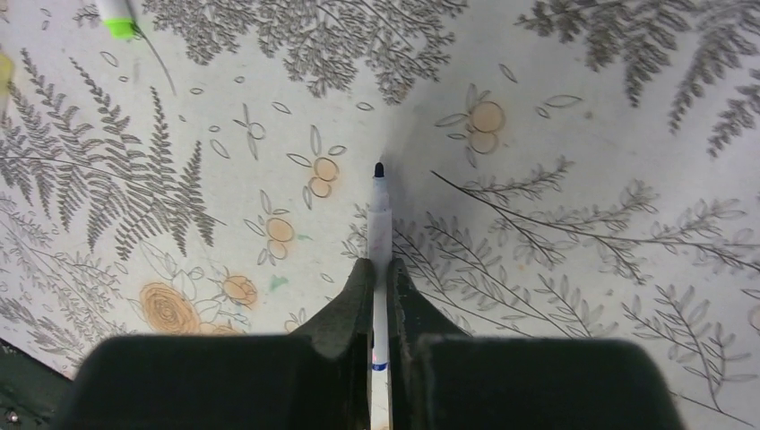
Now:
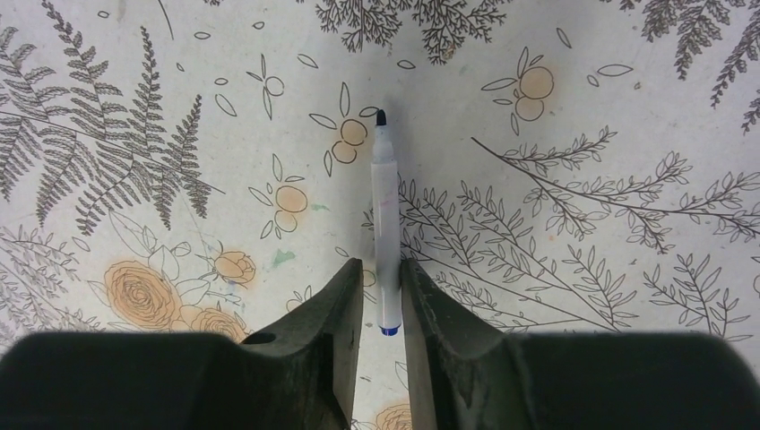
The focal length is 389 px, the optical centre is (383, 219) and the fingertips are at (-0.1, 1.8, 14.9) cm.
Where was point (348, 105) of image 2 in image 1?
[318, 145]
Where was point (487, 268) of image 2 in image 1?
[461, 296]
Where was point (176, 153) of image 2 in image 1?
[185, 191]
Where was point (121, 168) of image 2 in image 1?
[145, 204]
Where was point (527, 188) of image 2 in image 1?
[490, 218]
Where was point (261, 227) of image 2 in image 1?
[257, 254]
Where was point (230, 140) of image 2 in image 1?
[226, 178]
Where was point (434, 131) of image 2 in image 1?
[396, 166]
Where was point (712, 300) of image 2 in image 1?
[702, 335]
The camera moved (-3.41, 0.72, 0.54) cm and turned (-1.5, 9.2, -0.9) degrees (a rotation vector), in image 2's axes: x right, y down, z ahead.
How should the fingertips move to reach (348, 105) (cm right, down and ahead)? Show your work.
Match in image 1: (318, 145)
Lens distortion: small
Without the rotation = (318, 145) rotated by (1.5, -9.2, 0.9) degrees = (252, 130)
Parallax in x = 252 - 348 = -96 px
Pixels from centre = 252 - 383 = -131 px
Depth = (focal length · move right - pixels from centre · move ahead) / parallax = (389 · (-3.41) - (-131) · 0.54) / (-96) = (-1326.49 - (-70.74)) / (-96) = -1255.75 / (-96) = 13.1 cm
Right of the camera = (x - centre x) · depth / focal length = (348 - 383) · 13.1 / 389 = -1.2 cm
Down from the camera = (y - centre y) · depth / focal length = (105 - 219) · 13.1 / 389 = -3.8 cm
Offset = (right, down, depth) - fingertips = (-1.2, -3.8, 13.1) - (-0.1, 1.8, 14.9) = (-1.1, -5.6, -1.8) cm
Between the fingers? no
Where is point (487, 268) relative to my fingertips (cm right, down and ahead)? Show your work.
Match in image 1: (461, 296)
Lens distortion: small
Without the rotation = (461, 296) rotated by (1.5, -9.2, 0.9) degrees = (396, 285)
Parallax in x = 396 - 487 = -91 px
Pixels from centre = 396 - 383 = 13 px
Depth = (focal length · move right - pixels from centre · move ahead) / parallax = (389 · (-3.41) - 13 · 0.54) / (-91) = (-1326.49 - 7.02) / (-91) = -1333.51 / (-91) = 14.7 cm
Right of the camera = (x - centre x) · depth / focal length = (487 - 383) · 14.7 / 389 = 3.9 cm
Down from the camera = (y - centre y) · depth / focal length = (268 - 219) · 14.7 / 389 = 1.9 cm
Offset = (right, down, depth) - fingertips = (3.9, 1.9, 14.7) - (-0.1, 1.8, 14.9) = (4.0, 0.1, -0.2) cm
Between the fingers? maybe
